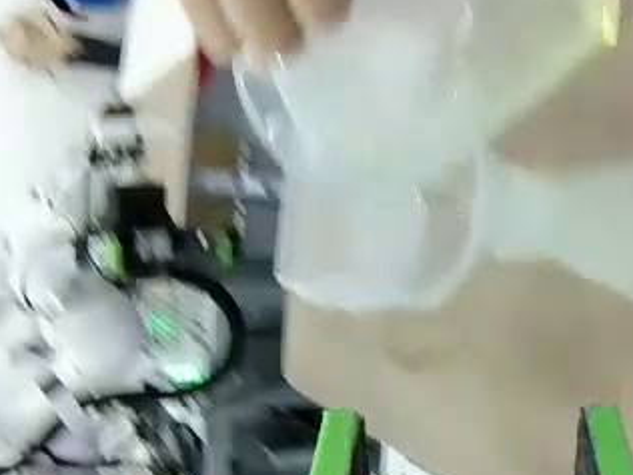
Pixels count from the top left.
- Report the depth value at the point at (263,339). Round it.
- Estimated at 2.41 m.
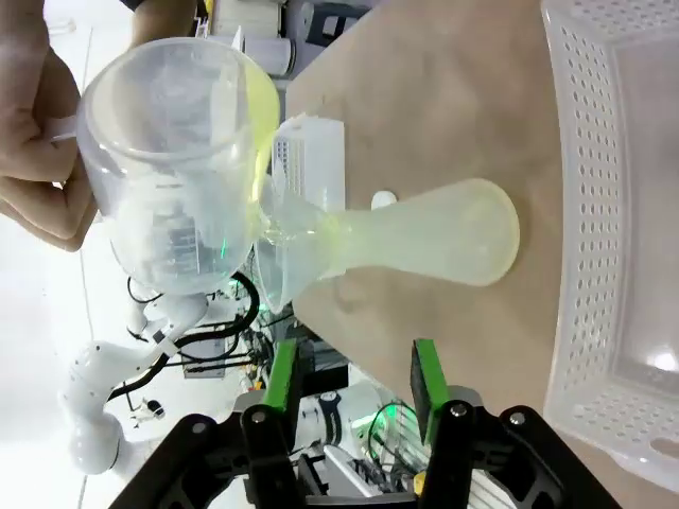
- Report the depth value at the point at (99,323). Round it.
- Estimated at 3.68 m.
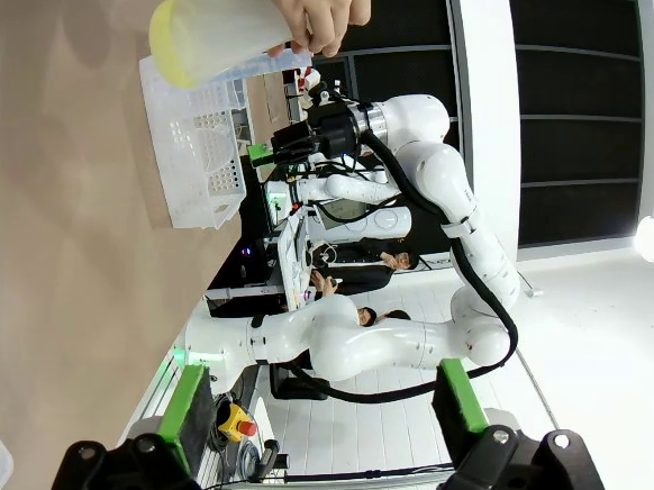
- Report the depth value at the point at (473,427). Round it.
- Estimated at 0.10 m.
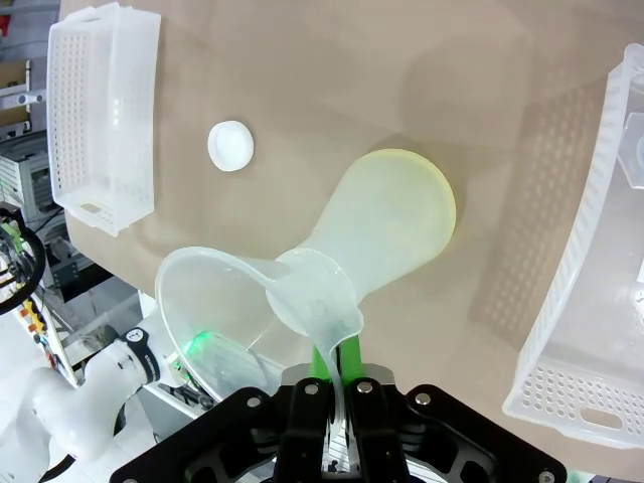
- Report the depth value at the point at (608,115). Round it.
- Estimated at 0.19 m.
